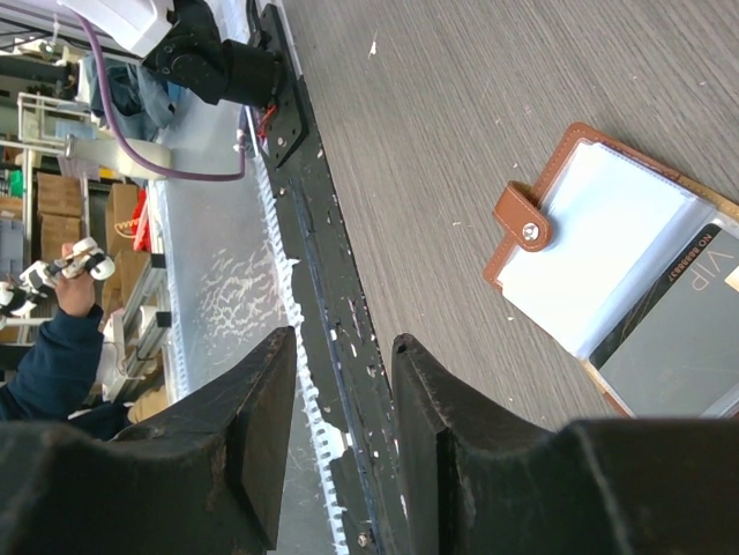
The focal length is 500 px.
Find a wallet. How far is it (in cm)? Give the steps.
Position in the image: (669, 306)
Endpoints: (612, 405), (724, 197)
Size in the image = √((724 - 612)² + (405 - 197)²) = 236 px
Actual size ≈ 10.5 cm
Distance from the camera = focal length × actual size / size in the image = 500 × 10.5 / 236 = 22.2 cm
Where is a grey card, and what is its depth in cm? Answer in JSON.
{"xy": [737, 309], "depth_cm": 20.0}
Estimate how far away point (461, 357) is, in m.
0.340
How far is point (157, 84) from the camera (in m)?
0.838
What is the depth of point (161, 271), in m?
0.907
